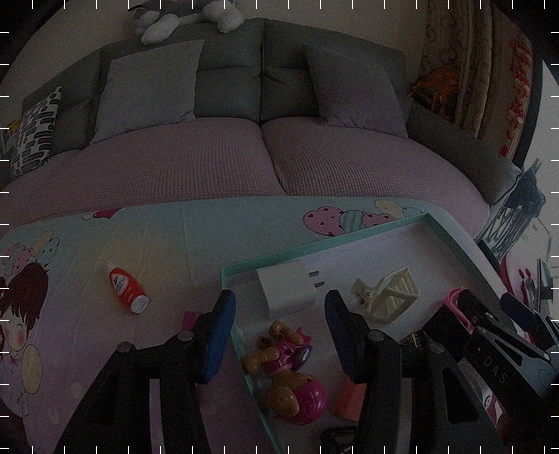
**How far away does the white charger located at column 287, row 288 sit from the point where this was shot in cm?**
16.9 centimetres

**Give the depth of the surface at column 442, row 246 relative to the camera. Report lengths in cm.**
24.0 centimetres

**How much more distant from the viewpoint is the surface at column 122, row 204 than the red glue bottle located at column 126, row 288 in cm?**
13.3 centimetres

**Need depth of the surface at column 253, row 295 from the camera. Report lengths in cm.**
18.9 centimetres

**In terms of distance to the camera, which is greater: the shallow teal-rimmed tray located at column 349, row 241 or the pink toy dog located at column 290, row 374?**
the shallow teal-rimmed tray

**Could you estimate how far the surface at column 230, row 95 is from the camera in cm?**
65.1 centimetres

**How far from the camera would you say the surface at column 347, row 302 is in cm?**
19.0 centimetres

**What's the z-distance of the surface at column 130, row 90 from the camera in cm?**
45.0 centimetres

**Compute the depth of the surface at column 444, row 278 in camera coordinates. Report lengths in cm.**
21.0 centimetres

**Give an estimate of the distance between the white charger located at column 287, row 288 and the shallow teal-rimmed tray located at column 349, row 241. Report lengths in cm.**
9.4 centimetres

